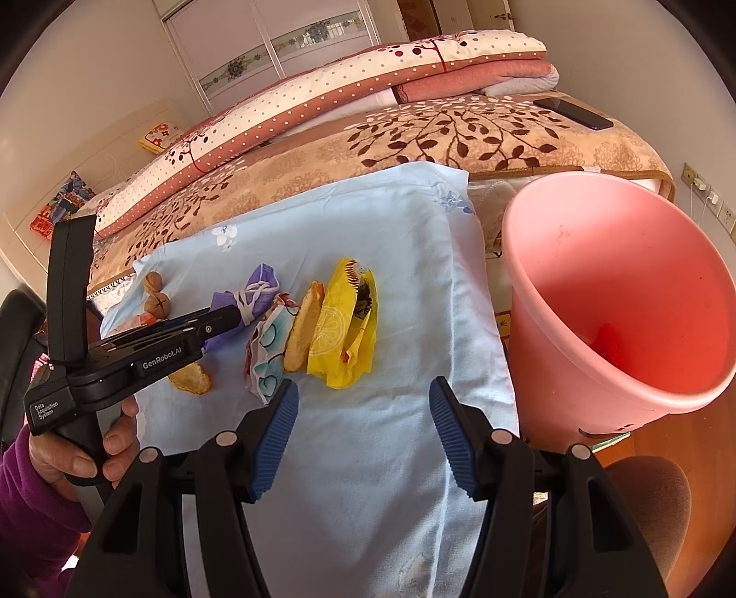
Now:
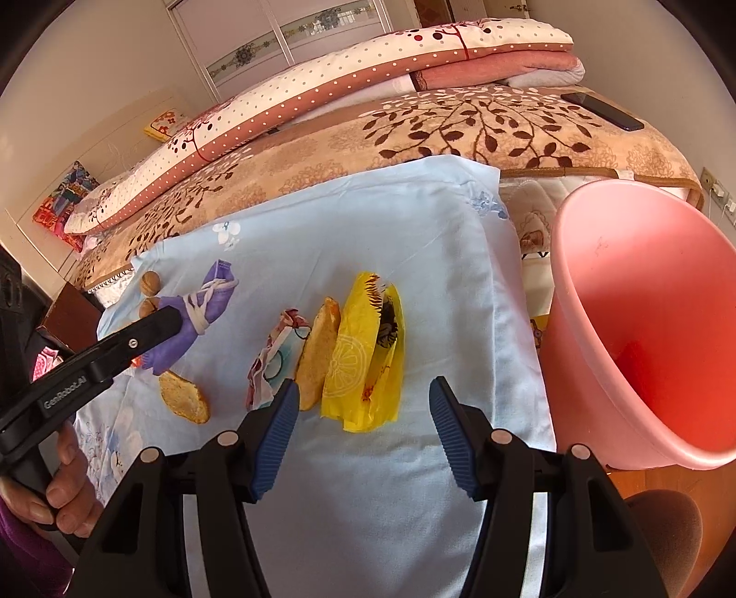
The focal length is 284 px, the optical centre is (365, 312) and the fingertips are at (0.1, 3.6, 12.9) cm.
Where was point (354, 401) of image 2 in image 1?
[336, 359]
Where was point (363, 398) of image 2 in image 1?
[343, 360]
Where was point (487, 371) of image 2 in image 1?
[446, 331]
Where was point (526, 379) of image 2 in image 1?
[482, 337]
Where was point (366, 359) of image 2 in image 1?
[345, 325]
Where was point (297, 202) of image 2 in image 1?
[288, 207]
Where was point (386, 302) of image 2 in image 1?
[363, 284]
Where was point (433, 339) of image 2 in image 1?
[402, 311]
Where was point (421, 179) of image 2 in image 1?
[397, 183]
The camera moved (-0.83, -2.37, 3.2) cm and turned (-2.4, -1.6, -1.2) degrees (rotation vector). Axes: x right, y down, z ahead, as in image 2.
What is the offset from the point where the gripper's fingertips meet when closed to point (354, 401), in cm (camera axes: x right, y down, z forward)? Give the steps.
Match in image 1: (336, 359)
Lens distortion: small
Without the rotation = (336, 359) rotated by (2.4, 1.6, 1.2) degrees = (343, 346)
Parallax in y = 346 - 401 = -55 px
Pixels from centre = 346 - 312 = 34 px
Depth = (focal length * move down - pixels from centre * move ahead) / parallax = (284 * (-2.37) - 34 * 3.2) / (-55) = (-673.08 - 108.8) / (-55) = -781.88 / (-55) = 14.2 cm
Right of the camera ≈ -0.6 cm
Down from the camera ≈ 4.6 cm
Offset = (right, down, depth) - fingertips = (-0.6, 4.6, 14.2) - (0.1, 3.6, 12.9) = (-0.7, 1.0, 1.3) cm
Is that point where the fingertips would close? maybe
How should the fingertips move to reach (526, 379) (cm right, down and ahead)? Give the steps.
Match in image 1: (482, 337)
Lens distortion: too large to triangulate
Estimated depth ≈ 12.3 cm
Right of the camera ≈ 8.1 cm
Down from the camera ≈ 3.4 cm
Offset = (right, down, depth) - fingertips = (8.1, 3.4, 12.3) - (0.1, 3.6, 12.9) = (8.0, -0.2, -0.6) cm
Is that point where the fingertips would close? no
